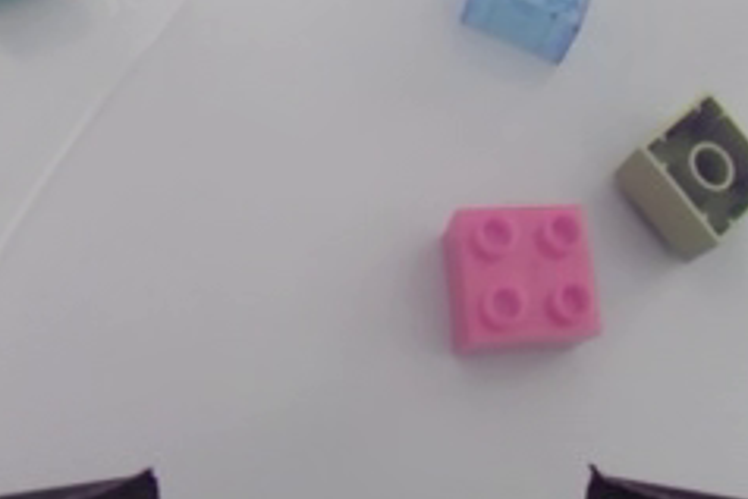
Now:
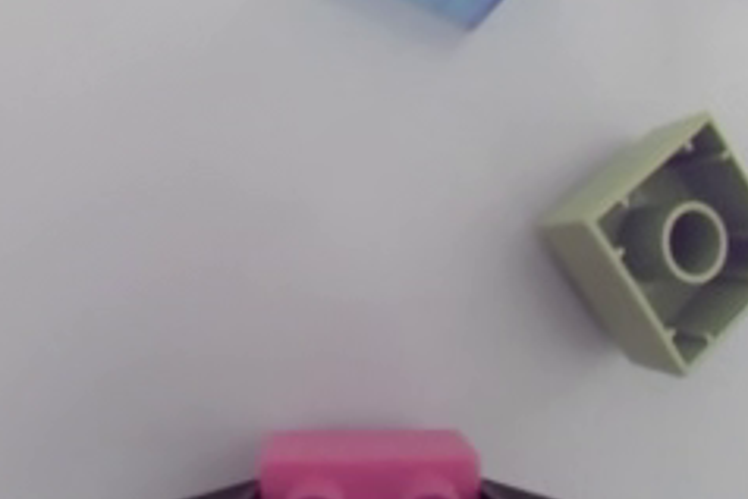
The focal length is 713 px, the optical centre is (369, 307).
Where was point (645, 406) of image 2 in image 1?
[701, 304]
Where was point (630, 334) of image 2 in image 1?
[678, 231]
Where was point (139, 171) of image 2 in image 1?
[354, 137]
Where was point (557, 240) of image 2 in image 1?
[624, 174]
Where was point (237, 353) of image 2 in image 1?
[419, 251]
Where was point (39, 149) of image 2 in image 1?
[285, 121]
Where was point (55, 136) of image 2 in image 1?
[296, 115]
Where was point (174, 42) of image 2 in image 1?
[374, 65]
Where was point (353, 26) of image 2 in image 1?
[485, 60]
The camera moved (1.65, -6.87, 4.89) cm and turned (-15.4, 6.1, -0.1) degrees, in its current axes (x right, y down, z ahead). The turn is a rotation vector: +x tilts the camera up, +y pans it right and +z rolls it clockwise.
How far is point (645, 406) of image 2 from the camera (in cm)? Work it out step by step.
Same point in image 1: (701, 304)
Lens distortion: too large to triangulate
Depth ≈ 13.2 cm
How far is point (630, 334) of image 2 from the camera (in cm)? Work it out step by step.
Same point in image 1: (678, 231)
Lens distortion: too large to triangulate
Depth ≈ 11.7 cm
